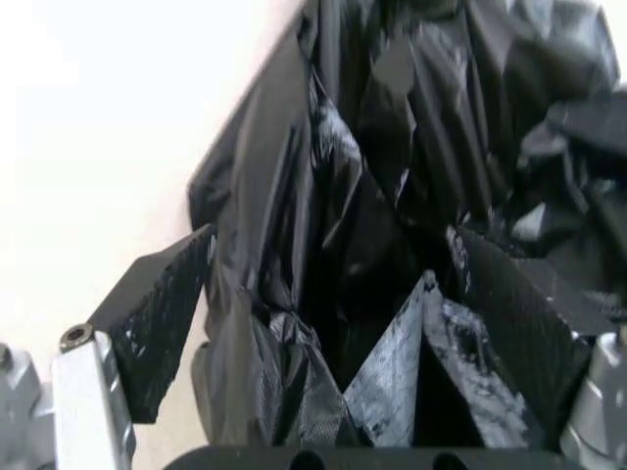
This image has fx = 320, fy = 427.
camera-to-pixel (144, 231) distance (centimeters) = 23
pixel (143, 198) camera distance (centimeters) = 22
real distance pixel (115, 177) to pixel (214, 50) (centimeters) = 9
